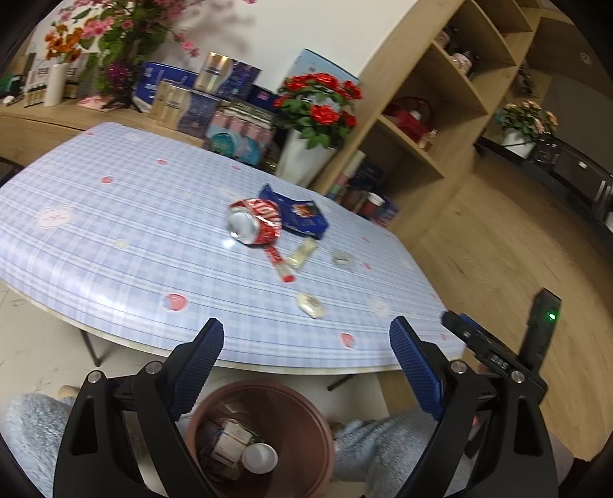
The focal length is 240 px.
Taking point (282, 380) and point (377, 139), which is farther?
point (377, 139)

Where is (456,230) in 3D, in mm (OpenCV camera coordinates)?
(641, -104, 849)

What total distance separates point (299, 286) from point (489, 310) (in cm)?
72.0

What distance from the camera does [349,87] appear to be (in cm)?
60.2

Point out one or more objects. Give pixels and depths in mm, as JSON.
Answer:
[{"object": "bin", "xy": [307, 414], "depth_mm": 386}]

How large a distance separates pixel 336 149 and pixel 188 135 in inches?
21.60

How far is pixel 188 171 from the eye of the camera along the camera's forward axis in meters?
0.478

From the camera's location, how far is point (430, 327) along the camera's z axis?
20.97 inches

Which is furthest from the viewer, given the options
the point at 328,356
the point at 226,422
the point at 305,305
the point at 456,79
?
the point at 456,79

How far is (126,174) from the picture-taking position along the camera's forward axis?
347mm

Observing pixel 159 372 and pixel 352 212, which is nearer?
pixel 159 372

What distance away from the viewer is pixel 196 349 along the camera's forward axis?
81 millimetres

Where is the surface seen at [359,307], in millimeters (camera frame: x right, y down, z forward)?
(105, 102, 436)

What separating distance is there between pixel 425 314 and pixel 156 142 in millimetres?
881

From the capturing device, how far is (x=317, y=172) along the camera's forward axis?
0.810 metres

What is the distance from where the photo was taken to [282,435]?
446mm

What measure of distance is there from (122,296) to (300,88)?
688 millimetres

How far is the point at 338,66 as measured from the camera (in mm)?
732
